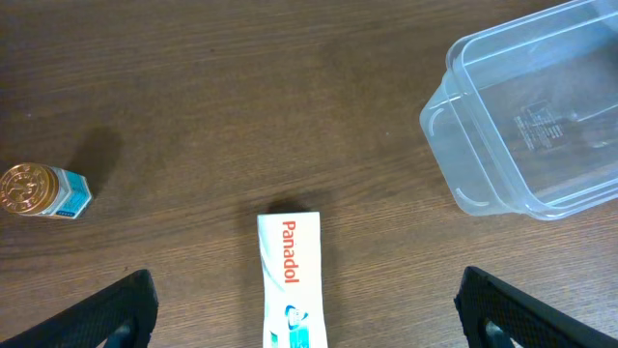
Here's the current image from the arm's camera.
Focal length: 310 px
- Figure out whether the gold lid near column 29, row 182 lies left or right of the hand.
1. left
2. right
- 1
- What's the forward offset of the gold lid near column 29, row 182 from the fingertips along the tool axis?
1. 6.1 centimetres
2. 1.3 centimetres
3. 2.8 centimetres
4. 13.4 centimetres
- 4
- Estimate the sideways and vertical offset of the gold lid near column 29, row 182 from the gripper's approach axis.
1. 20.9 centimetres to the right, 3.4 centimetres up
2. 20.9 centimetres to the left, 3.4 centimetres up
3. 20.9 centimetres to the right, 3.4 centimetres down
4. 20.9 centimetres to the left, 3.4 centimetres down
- 4
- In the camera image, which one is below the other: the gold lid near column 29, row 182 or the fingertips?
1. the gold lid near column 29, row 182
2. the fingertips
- 2
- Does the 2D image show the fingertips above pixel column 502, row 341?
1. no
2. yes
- 2
